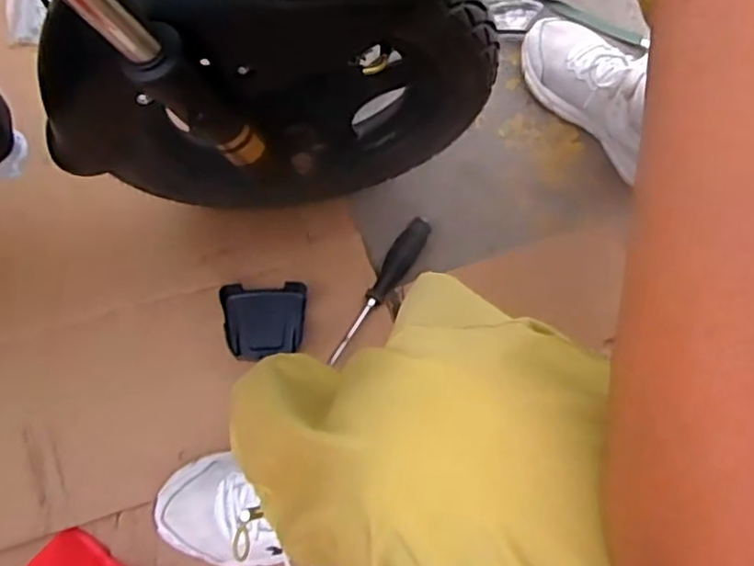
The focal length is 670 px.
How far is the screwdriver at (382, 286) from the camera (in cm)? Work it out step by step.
Opposite edges: (414, 218), (332, 366)
Actual span across the view ≈ 19.0 cm
Span in the image = √((414 - 332)² + (366 - 218)²) = 169 px
Depth = focal length · actual span / span in the image = 670 · 19.0 / 169 = 75.3 cm
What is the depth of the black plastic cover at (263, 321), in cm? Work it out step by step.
Opposite edges: (219, 300), (307, 300)
Actual span across the view ≈ 9.4 cm
Span in the image = 307 - 219 = 88 px
Depth = focal length · actual span / span in the image = 670 · 9.4 / 88 = 71.6 cm
